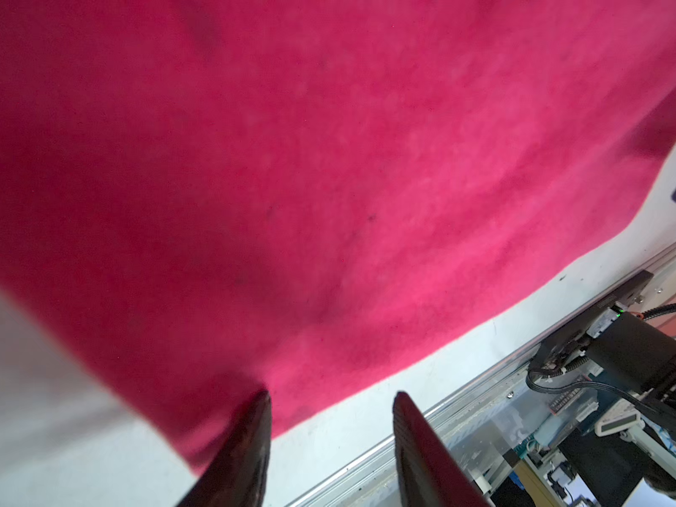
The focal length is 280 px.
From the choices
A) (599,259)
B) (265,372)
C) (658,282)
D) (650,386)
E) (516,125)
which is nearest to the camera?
(516,125)

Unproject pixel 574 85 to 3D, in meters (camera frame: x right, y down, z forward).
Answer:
(0.060, -0.040, 0.073)

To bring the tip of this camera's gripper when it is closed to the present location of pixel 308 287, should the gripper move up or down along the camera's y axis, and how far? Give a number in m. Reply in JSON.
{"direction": "up", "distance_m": 0.040}

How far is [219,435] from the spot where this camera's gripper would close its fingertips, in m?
0.043

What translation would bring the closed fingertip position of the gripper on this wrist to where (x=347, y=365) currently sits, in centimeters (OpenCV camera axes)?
(0.7, -0.5, 2.7)

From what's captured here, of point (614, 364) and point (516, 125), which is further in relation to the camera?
point (614, 364)

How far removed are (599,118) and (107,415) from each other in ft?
0.536

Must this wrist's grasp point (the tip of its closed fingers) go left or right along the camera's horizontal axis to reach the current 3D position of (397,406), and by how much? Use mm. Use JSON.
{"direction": "right", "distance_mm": 21}

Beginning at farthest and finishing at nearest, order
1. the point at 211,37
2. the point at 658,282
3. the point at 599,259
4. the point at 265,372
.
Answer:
the point at 658,282 > the point at 599,259 > the point at 265,372 > the point at 211,37

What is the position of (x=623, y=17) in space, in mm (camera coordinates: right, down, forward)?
(69, -53, 69)

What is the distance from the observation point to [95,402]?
76 millimetres

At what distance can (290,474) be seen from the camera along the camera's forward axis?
162 mm

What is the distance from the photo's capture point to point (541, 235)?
0.399ft

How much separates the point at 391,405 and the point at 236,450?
0.136 meters

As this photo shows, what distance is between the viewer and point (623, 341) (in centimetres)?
29.4

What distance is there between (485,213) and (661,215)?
304 millimetres

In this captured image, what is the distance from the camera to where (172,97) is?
0.046m

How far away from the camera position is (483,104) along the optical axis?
0.064m

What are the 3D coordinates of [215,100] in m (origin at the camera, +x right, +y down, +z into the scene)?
(-0.021, -0.025, 0.048)

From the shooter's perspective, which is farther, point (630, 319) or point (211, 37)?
point (630, 319)

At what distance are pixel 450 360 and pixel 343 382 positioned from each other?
0.094 m

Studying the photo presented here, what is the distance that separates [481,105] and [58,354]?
0.111 metres

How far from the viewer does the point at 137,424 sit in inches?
3.45

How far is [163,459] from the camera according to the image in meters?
0.101

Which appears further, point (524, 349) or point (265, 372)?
point (524, 349)

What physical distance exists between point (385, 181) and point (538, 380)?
1.174 feet

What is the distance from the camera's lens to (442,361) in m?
0.185
